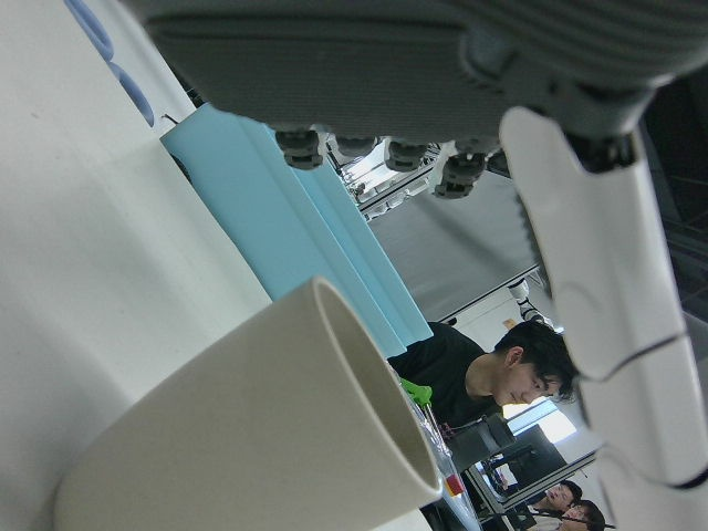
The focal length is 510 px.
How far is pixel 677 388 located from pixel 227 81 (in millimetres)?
93

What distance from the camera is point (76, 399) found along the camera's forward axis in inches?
7.52

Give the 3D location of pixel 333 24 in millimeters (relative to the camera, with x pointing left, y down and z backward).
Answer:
(3, -34, -74)

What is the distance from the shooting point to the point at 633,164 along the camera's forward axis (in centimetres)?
7.5

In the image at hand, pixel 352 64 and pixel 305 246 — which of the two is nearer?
pixel 352 64

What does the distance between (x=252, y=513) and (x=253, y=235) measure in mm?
383

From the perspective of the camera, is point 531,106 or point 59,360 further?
point 59,360

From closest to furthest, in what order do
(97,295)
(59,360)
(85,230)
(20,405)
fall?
(20,405)
(59,360)
(97,295)
(85,230)

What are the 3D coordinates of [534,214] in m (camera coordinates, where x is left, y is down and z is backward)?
(-0.030, -0.008, -0.086)

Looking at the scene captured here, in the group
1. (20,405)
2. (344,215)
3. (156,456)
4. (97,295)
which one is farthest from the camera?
(344,215)

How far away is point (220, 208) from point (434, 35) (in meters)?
0.44

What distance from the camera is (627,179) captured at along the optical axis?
75 millimetres

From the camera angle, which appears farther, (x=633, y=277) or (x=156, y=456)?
(x=156, y=456)

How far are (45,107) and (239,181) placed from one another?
20.2cm

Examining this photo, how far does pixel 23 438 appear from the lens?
0.16 m

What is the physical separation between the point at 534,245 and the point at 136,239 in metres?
0.27

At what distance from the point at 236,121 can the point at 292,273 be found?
0.15 meters

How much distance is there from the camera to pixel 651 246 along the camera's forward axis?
0.08 m

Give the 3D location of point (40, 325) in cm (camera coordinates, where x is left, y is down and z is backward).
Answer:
(12.0, 2.4, -19.4)

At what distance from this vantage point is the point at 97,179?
0.30 meters

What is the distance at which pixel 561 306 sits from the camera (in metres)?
0.09

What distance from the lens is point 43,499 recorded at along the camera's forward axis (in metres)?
0.16

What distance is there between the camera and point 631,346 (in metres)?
0.09
